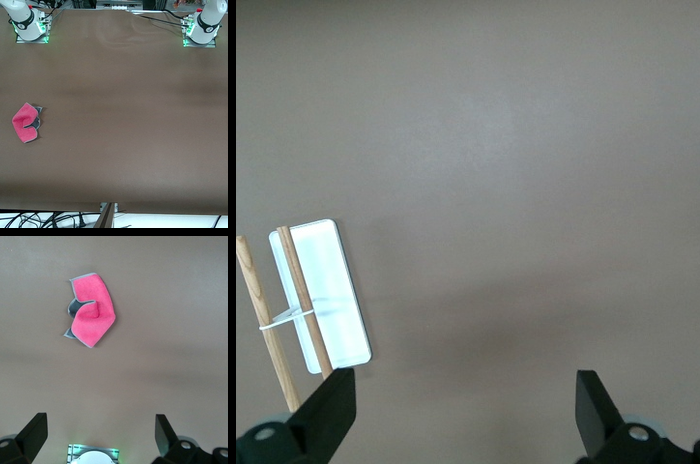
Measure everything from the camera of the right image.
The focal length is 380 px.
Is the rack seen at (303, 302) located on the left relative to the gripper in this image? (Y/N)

Y.

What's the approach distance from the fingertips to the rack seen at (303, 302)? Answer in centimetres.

32.0 centimetres.

